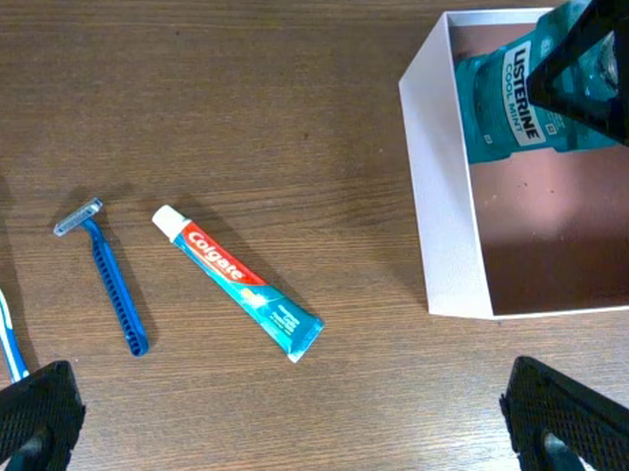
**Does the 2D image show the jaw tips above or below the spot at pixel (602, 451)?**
In the 2D image, the jaw tips are above the spot at pixel (602, 451).

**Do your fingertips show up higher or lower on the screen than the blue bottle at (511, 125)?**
In the image, the fingertips appear lower than the blue bottle at (511, 125).

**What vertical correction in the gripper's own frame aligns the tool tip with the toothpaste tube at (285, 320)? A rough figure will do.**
It's 13 cm down in the gripper's frame.

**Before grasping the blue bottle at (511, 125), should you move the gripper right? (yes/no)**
yes

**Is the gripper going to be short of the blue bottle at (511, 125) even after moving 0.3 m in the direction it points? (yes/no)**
no

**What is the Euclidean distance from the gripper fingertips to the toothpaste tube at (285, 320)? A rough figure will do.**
Close to 22 cm.

